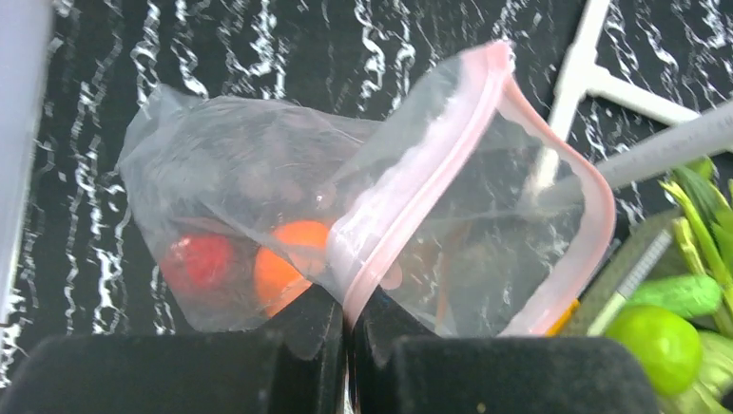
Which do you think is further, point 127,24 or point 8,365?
point 127,24

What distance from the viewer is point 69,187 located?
1.465 feet

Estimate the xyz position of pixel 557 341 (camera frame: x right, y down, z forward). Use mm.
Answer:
(15, 11, 33)

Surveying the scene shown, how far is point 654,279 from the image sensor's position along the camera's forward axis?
430 mm

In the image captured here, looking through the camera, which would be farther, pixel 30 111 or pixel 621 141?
pixel 621 141

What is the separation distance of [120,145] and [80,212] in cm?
8.6

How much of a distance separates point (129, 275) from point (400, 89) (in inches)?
14.82

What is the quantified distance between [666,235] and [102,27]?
670 mm

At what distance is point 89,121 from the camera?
0.466 metres

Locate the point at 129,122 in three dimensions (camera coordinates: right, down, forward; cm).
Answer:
(-27.6, -9.9, 47.0)

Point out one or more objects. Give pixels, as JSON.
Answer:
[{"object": "pinkish zipper", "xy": [406, 188]}]

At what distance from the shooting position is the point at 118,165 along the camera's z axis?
1.498 ft

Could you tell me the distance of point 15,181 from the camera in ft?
1.443

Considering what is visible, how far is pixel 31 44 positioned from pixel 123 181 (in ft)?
0.696

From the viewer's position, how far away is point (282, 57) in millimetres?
505

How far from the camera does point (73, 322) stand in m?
0.416

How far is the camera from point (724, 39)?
56.7 centimetres

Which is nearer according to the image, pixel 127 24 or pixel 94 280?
pixel 94 280
